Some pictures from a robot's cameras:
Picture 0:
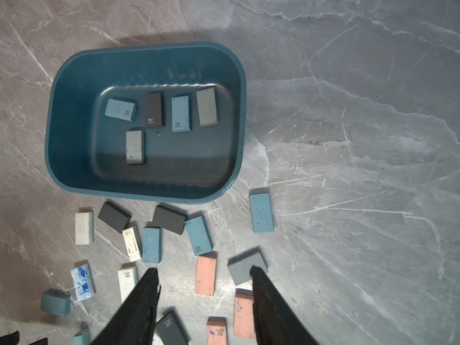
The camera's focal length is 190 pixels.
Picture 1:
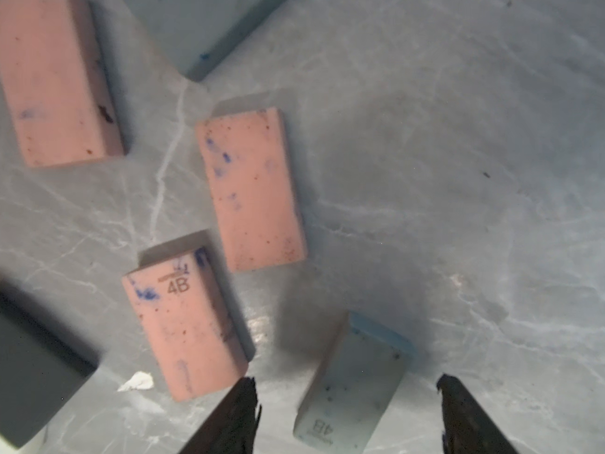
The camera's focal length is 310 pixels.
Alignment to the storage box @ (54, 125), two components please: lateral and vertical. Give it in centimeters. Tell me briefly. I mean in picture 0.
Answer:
19.5 cm left and 2.3 cm up, roughly.
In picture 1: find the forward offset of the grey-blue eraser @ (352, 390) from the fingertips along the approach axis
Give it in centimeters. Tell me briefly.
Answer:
Approx. 0.8 cm.
